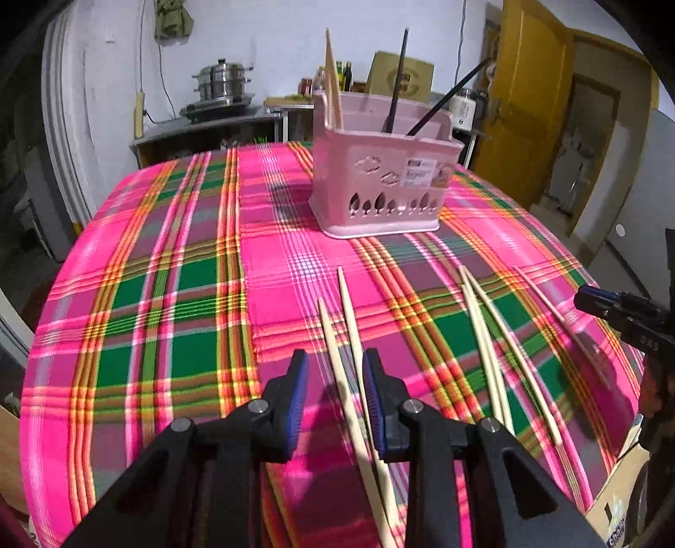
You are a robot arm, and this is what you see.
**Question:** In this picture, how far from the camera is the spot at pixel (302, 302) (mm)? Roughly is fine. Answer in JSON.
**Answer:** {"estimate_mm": 199}

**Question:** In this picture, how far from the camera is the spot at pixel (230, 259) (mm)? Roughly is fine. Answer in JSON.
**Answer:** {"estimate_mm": 224}

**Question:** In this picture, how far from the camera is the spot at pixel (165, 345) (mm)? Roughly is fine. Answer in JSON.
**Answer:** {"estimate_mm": 159}

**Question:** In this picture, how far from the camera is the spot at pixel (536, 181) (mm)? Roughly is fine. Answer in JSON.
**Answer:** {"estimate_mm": 1453}

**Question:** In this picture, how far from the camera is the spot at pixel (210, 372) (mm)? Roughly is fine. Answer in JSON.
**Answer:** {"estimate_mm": 150}

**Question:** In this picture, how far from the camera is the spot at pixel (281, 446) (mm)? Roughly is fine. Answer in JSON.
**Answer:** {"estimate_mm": 65}

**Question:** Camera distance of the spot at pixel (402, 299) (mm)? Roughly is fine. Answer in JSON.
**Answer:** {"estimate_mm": 209}

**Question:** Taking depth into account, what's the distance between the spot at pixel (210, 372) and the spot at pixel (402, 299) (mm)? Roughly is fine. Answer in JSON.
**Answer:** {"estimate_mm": 157}

